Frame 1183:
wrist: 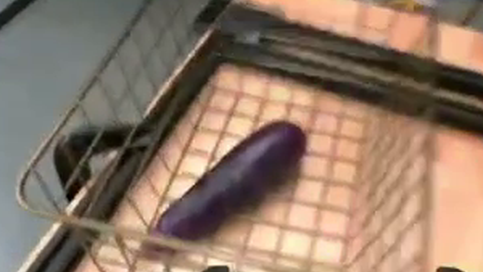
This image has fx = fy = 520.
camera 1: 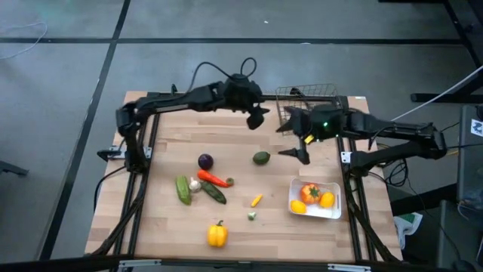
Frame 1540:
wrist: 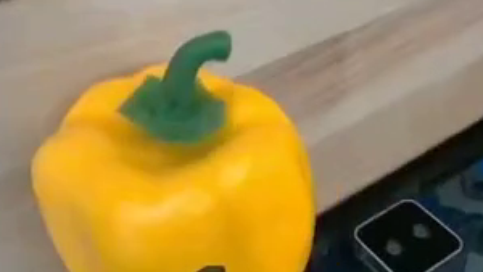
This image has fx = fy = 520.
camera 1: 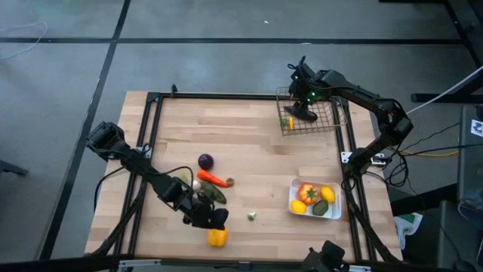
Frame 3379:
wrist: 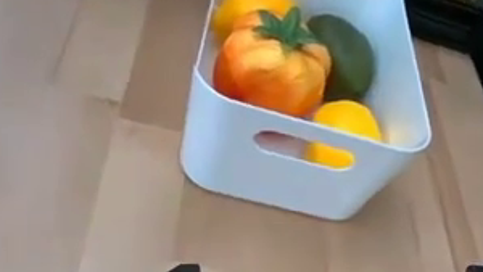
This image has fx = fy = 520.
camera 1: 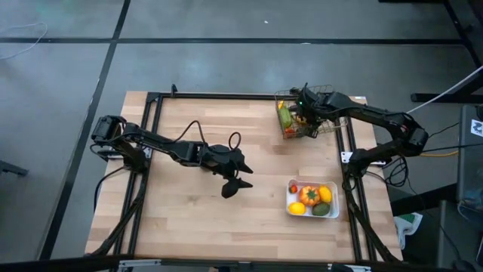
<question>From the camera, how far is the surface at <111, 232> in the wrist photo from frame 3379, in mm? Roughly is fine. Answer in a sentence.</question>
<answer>It's 290 mm away.</answer>
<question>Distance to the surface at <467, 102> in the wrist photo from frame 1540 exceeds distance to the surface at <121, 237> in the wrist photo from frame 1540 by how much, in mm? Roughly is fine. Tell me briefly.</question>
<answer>160 mm behind.</answer>
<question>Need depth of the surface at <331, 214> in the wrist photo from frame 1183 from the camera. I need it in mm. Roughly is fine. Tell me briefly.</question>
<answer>About 419 mm.</answer>
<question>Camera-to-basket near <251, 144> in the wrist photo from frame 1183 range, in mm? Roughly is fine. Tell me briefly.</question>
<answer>Looks like 420 mm.</answer>
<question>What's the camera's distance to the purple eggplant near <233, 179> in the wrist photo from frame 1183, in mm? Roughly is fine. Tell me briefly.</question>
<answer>Maybe 403 mm.</answer>
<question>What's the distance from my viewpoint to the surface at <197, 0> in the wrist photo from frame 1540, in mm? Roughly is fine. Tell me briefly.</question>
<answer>Roughly 183 mm.</answer>
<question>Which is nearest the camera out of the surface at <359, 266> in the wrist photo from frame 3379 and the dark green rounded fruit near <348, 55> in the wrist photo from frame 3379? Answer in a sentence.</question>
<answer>The closer one is the surface at <359, 266> in the wrist photo from frame 3379.</answer>
